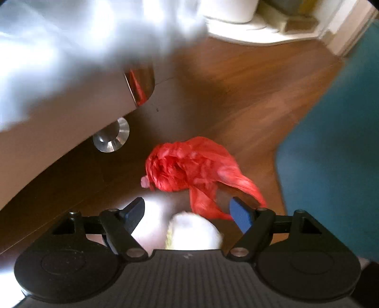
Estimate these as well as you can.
Tell me the distance from the viewpoint to the white wad at (197, 227). Tell me briefly.
=> Approximately 24.3cm.
Tell me the distance from the viewpoint to the point at (205, 5). Tell me briefly.
=> Approximately 37.2cm.
Tell me the distance from the viewpoint to the point at (224, 232). Tell me briefly.
=> Approximately 27.9cm.
Tell me the distance from the viewpoint to the point at (38, 182). Tell me briefly.
=> Approximately 26.5cm.
Tell me the distance from the viewpoint to the point at (114, 188). Tell me briefly.
=> Approximately 28.1cm.
